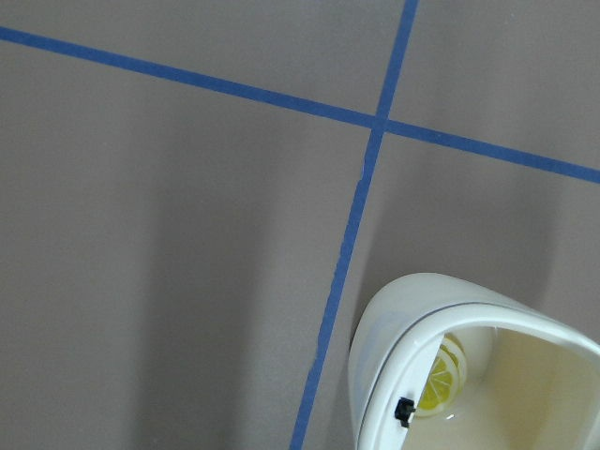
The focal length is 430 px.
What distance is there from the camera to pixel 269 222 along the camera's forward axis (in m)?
0.349

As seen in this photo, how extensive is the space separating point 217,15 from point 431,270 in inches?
10.33

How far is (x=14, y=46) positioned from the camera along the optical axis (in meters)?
0.345

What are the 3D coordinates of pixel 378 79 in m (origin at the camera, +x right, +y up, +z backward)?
(0.060, 0.112, -0.338)

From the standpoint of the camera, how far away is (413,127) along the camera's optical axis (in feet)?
1.114

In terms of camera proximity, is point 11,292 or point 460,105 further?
point 11,292

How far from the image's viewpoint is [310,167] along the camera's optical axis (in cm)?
34.4

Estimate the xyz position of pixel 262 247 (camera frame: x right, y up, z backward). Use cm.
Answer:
(-3.1, -2.0, -35.1)

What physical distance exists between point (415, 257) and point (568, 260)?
0.397 ft

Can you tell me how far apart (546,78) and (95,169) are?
36.2cm

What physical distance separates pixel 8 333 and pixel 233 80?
0.924 ft

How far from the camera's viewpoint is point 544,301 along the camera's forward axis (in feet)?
1.139

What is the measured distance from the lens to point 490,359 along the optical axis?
0.346 meters

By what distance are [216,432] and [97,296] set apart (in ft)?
0.494

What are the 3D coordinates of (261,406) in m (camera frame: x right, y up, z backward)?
(-0.033, -0.152, -0.360)

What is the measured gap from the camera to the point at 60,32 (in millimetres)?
343

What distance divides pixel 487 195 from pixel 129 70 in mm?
300

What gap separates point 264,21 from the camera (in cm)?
33.7

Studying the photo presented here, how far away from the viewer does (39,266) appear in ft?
1.173
